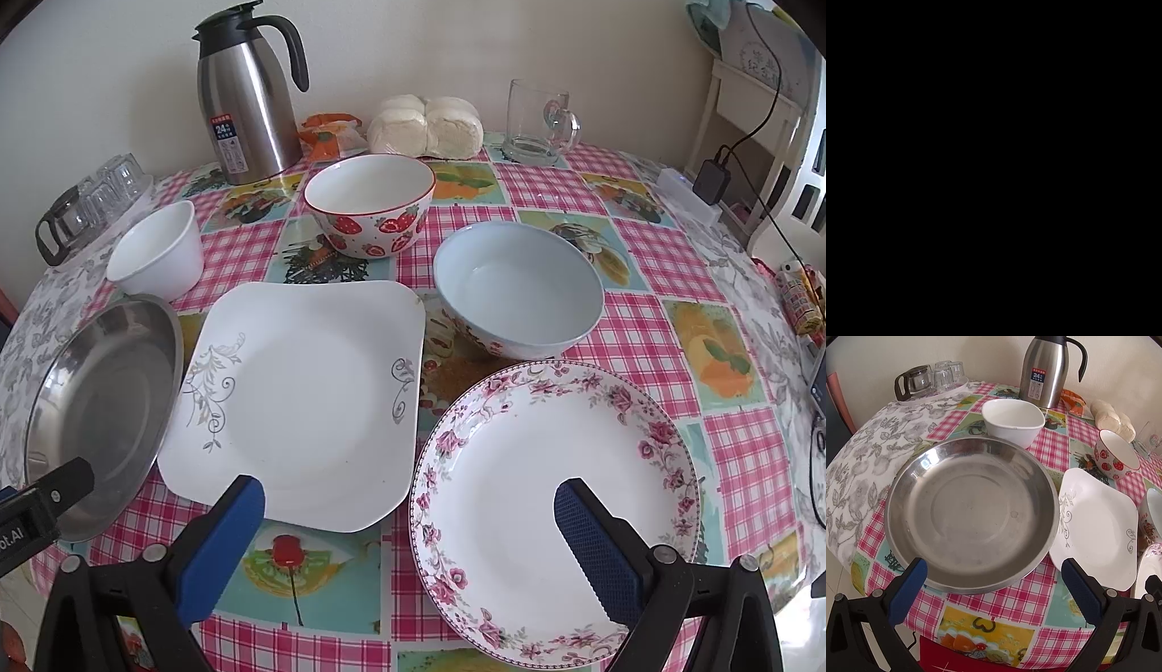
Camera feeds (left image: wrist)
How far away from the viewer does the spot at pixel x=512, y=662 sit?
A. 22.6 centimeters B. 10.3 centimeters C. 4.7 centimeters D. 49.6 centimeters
B.
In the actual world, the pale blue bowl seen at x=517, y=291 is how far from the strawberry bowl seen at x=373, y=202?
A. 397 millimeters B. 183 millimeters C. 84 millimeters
B.
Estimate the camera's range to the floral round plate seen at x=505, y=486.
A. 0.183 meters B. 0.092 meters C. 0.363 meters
A.
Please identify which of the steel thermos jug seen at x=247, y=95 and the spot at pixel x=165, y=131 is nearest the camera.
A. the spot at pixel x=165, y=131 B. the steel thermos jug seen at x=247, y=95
B.
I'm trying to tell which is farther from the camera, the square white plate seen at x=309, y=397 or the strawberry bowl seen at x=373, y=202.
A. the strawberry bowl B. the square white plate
A.
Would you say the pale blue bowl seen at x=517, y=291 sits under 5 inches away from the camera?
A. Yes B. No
B.
